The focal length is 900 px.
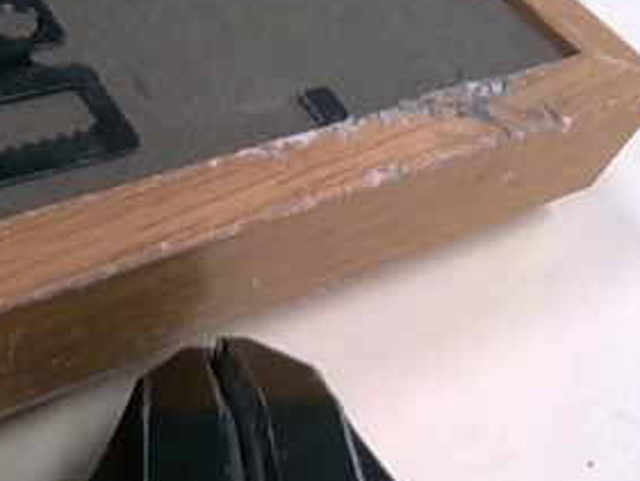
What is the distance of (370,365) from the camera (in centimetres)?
12.4

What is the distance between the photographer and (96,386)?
10.2 cm

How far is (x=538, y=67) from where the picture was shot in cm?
13.0

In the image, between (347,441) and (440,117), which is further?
(440,117)

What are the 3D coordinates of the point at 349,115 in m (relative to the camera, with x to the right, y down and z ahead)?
(0.003, -0.016, 0.121)

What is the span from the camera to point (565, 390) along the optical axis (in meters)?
0.130

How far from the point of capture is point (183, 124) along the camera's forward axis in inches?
4.38

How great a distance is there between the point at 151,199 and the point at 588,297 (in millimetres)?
77

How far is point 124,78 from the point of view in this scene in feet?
0.373

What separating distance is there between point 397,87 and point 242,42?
2.2cm

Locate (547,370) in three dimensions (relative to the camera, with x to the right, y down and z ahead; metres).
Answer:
(0.031, 0.018, 0.131)

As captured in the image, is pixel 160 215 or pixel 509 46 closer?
pixel 160 215

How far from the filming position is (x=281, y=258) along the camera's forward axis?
0.340 feet

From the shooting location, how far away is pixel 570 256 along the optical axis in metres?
0.149

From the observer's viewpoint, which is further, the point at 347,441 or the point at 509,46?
the point at 509,46

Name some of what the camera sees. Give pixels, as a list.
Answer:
- small metal hanger [5,117]

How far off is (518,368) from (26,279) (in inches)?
2.94

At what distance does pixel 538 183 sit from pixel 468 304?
0.78 inches
